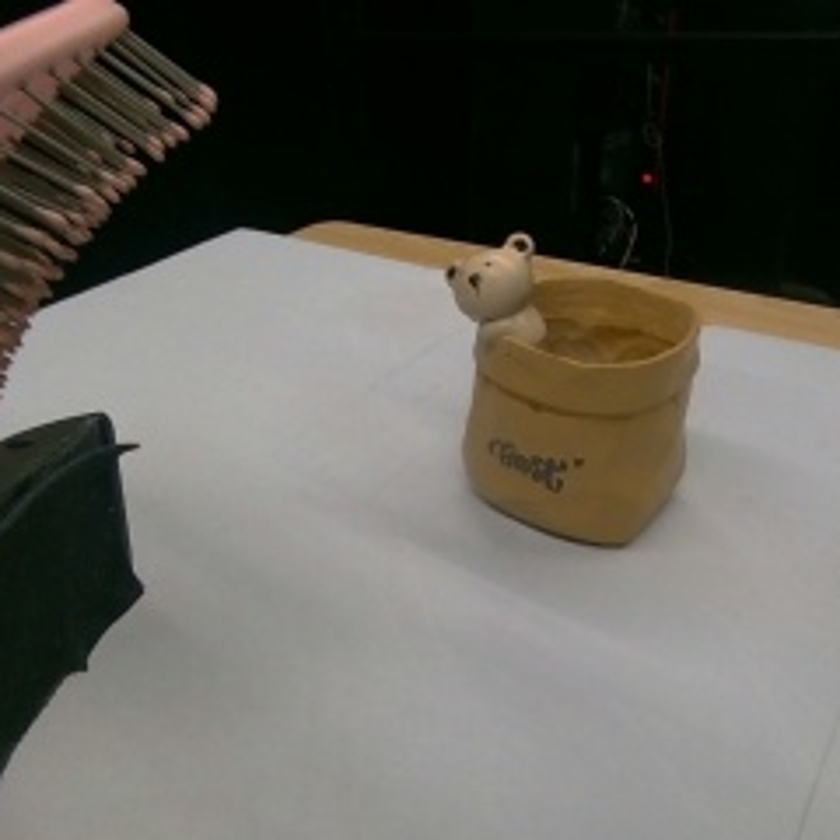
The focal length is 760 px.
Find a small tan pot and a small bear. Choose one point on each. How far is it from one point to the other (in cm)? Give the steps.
Small tan pot: at (572, 442), depth ~ 25.5 cm
Small bear: at (488, 278), depth ~ 25.0 cm
Difference across the image ~ 6.1 cm
Depth difference = 25.5 - 25.0 = 0.5 cm
Straight-line distance = sqrt(difference across the image**2 + depth difference**2) = sqrt(6.1**2 + 0.5**2) = 6.1 cm
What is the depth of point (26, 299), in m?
0.14
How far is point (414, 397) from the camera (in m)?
0.38
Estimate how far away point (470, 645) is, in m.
0.24
